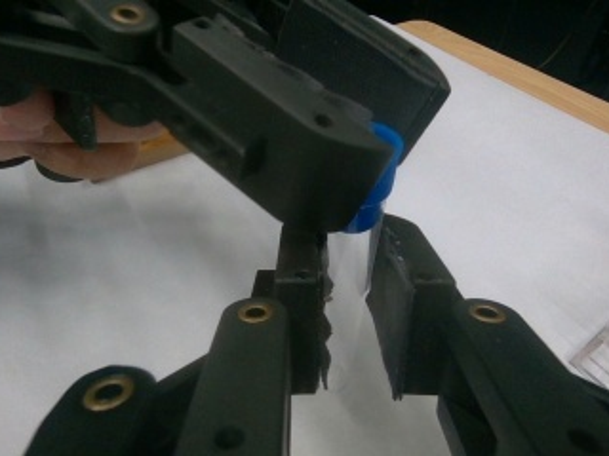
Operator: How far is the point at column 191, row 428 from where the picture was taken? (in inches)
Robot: 1.9 in
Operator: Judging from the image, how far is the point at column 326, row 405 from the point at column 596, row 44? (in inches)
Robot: 63.3 in
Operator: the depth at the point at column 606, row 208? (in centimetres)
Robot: 29.6 cm
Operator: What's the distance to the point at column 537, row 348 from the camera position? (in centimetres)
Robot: 6.2 cm
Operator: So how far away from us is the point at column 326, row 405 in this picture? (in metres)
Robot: 0.198 m
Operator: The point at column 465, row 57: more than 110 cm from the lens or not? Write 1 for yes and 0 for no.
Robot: 0
